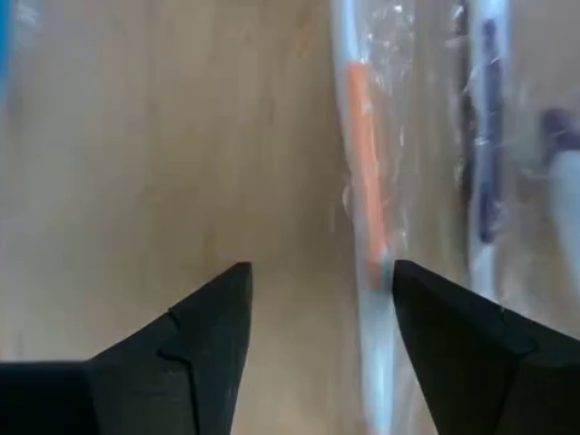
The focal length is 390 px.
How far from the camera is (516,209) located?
0.114m

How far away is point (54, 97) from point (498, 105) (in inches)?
4.64

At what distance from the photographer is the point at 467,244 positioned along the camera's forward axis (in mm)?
114

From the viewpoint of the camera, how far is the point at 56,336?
10.7 centimetres

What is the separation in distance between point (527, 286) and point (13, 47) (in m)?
0.153

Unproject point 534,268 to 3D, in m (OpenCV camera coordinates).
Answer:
(0.075, 0.016, 0.119)

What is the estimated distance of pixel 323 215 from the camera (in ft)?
0.358

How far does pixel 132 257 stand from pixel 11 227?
31 millimetres

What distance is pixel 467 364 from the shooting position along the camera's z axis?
0.227 feet

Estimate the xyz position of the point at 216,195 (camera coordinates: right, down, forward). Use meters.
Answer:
(-0.020, -0.006, 0.106)

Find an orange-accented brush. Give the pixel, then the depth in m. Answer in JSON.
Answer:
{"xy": [365, 207], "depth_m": 0.110}

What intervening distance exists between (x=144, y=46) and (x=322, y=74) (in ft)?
0.149

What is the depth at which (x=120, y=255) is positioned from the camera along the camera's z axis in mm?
105

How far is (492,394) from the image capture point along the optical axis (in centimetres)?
6.3

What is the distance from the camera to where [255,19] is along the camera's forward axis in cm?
10.0
